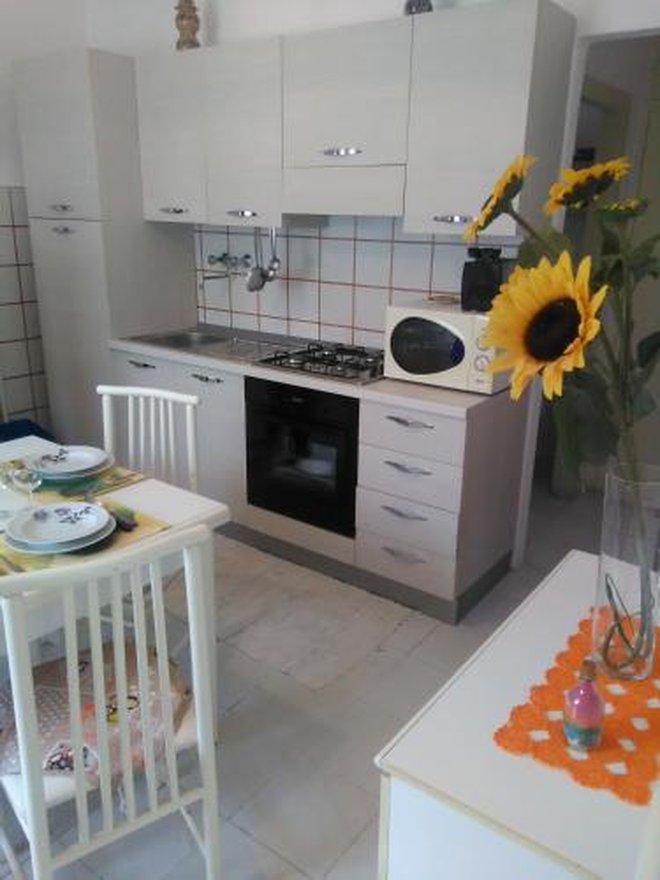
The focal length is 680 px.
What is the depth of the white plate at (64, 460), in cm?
185.8
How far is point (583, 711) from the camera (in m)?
0.890
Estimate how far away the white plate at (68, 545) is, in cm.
140.4
